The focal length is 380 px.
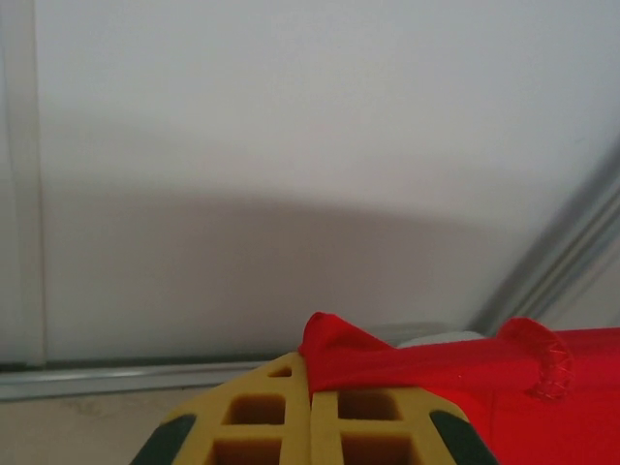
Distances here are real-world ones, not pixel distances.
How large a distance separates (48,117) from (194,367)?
0.447 m

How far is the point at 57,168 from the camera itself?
0.454 m

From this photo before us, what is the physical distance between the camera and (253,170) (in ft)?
1.734

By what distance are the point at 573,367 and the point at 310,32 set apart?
17.80 inches

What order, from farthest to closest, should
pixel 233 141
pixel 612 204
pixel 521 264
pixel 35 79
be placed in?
pixel 521 264, pixel 612 204, pixel 233 141, pixel 35 79

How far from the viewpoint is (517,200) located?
0.726 meters

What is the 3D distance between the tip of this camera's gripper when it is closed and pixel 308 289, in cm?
61.6

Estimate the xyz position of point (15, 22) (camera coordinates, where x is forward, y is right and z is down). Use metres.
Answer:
(0.361, -0.280, -0.200)

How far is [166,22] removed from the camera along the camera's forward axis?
398 millimetres

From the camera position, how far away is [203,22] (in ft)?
1.337

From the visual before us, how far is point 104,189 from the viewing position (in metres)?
0.485

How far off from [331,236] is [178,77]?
0.340 meters

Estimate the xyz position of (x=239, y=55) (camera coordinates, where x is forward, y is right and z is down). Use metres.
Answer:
(0.437, -0.077, -0.203)

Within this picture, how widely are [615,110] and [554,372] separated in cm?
79.7

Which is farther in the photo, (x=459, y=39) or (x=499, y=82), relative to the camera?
(x=499, y=82)

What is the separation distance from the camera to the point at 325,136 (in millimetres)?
529

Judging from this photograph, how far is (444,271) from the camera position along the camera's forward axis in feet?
2.599

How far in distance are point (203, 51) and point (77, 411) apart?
0.516 m

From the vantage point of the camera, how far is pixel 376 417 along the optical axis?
0.073 meters

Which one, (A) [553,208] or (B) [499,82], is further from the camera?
(A) [553,208]

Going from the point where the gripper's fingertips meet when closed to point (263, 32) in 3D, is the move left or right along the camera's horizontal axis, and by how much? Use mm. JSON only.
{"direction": "left", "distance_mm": 49}

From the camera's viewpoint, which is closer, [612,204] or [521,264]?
[612,204]

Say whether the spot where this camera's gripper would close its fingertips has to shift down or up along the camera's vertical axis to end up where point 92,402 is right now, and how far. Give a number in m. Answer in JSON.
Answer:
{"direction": "down", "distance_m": 0.218}

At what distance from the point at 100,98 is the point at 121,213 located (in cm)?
15.6

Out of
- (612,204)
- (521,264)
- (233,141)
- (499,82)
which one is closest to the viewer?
(233,141)

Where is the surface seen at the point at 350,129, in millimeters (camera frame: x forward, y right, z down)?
(534, 62, -142)

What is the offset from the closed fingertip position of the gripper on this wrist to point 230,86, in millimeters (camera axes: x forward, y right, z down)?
(361, -93, -207)
